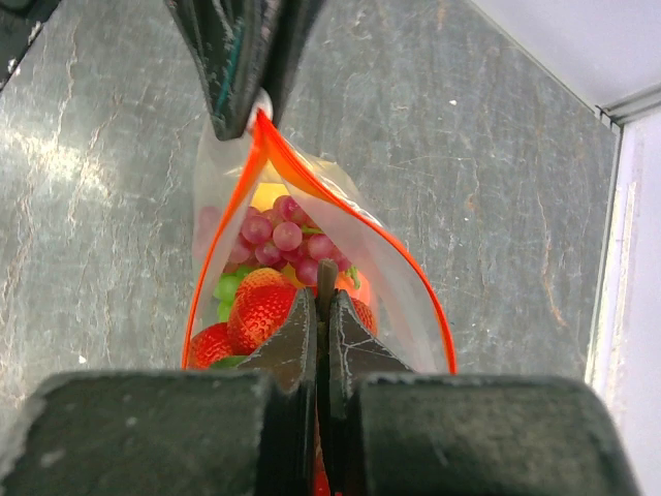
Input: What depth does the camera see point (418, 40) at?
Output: Approx. 47.4 cm
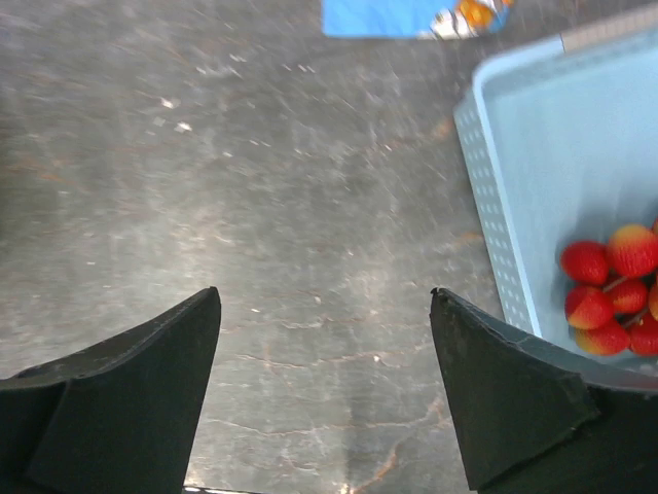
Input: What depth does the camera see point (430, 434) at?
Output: Approx. 38.9 cm
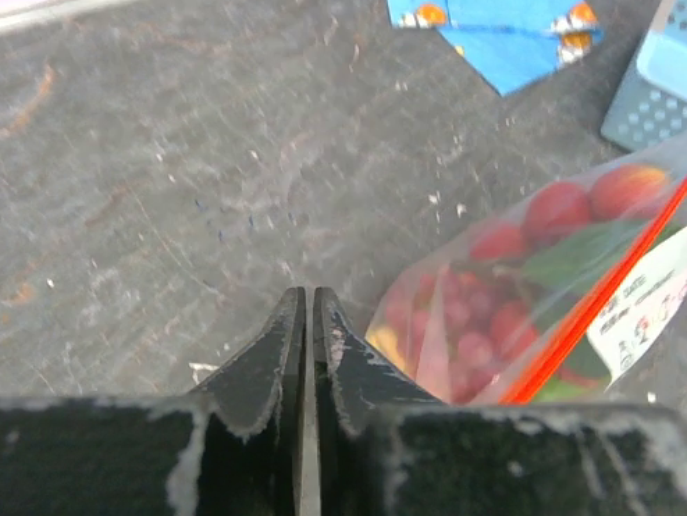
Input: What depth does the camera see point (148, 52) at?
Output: Approx. 49.4 cm
